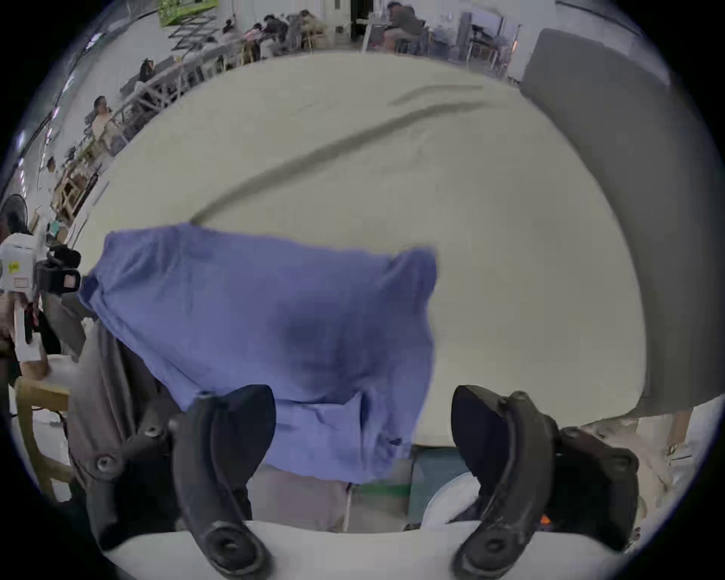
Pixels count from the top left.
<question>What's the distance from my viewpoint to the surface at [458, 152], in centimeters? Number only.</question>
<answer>27.8</answer>
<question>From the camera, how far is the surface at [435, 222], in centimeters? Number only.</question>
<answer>24.1</answer>
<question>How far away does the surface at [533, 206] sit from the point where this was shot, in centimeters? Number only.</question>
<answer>24.9</answer>
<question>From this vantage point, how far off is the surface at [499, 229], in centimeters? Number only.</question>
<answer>23.7</answer>
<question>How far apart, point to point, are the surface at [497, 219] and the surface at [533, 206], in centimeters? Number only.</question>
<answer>9.7</answer>
